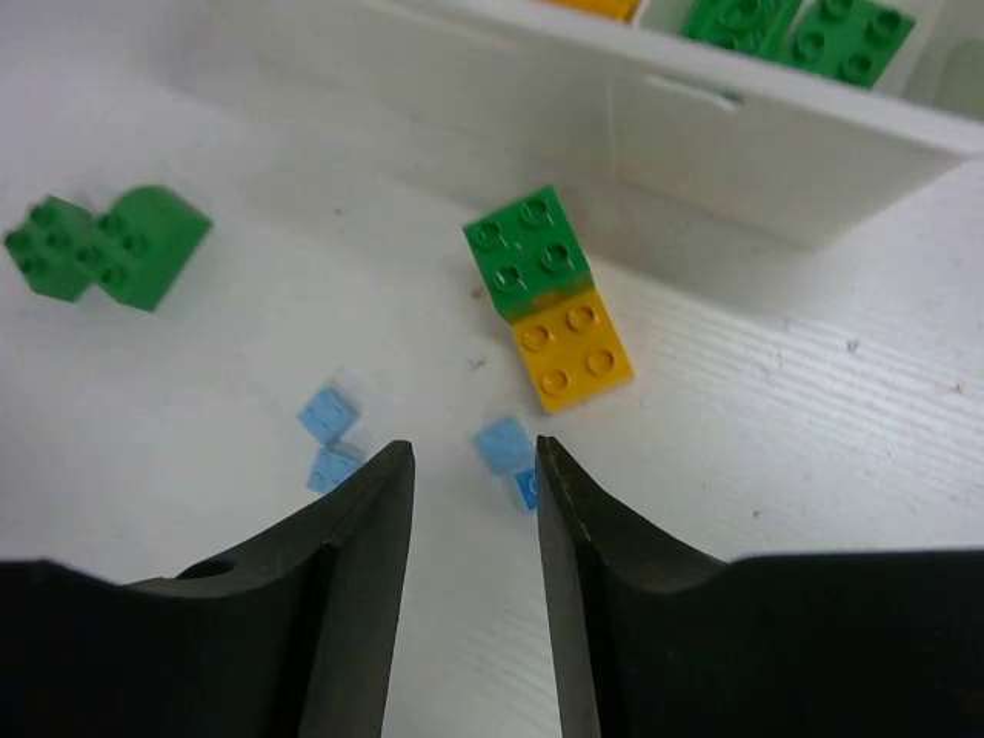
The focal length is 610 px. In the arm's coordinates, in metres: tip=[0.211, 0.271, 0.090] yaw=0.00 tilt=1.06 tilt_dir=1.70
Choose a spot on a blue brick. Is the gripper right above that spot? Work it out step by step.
Blue brick: pixel (503, 445)
Where the gripper would land: (523, 459)
Gap right in the image ≈ -0.007 m
Gap up in the image ≈ 0.005 m
Image right, in the arm's axes = (cos(yaw), sin(yaw)) = (cos(0.00), sin(0.00)) = (1.000, 0.000)
Image up, in the arm's axes = (-sin(yaw), cos(yaw)) = (0.000, 1.000)
Move = gap right · image right + gap up · image up = -0.007 · (1.000, 0.000) + 0.005 · (0.000, 1.000) = (-0.007, 0.005) m
New position = tip + move = (0.211, 0.271) + (-0.007, 0.005) = (0.204, 0.276) m
Length of the move = √((-0.007)² + 0.005²) = 0.009 m
Lined up (within 0.02 m)? 0.009 < 0.02, so yes
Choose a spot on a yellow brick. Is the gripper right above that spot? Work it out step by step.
Yellow brick: pixel (575, 357)
Where the gripper would land: (523, 459)
Gap right in the image ≈ 0.021 m
Gap up in the image ≈ 0.032 m
Image right, in the arm's axes = (cos(yaw), sin(yaw)) = (cos(0.00), sin(0.00)) = (1.000, 0.000)
Image up, in the arm's axes = (-sin(yaw), cos(yaw)) = (0.000, 1.000)
Move = gap right · image right + gap up · image up = 0.021 · (1.000, 0.000) + 0.032 · (0.000, 1.000) = (0.021, 0.032) m
New position = tip + move = (0.211, 0.271) + (0.021, 0.032) = (0.232, 0.303) m
Length of the move = √(0.021² + 0.032²) = 0.038 m
Lined up (within 0.02 m)? 0.038 ≥ 0.02, so no
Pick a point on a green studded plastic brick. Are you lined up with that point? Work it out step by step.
Green studded plastic brick: pixel (528, 252)
Where the gripper would land: (523, 459)
Gap right in the image ≈ 0.009 m
Gap up in the image ≈ 0.062 m
Image right, in the arm's axes = (cos(yaw), sin(yaw)) = (cos(0.00), sin(0.00)) = (1.000, 0.000)
Image up, in the arm's axes = (-sin(yaw), cos(yaw)) = (0.000, 1.000)
Move = gap right · image right + gap up · image up = 0.009 · (1.000, 0.000) + 0.062 · (0.000, 1.000) = (0.009, 0.062) m
New position = tip + move = (0.211, 0.271) + (0.009, 0.062) = (0.220, 0.333) m
Length of the move = √(0.009² + 0.062²) = 0.063 m
Lined up (within 0.02 m)? 0.063 ≥ 0.02, so no
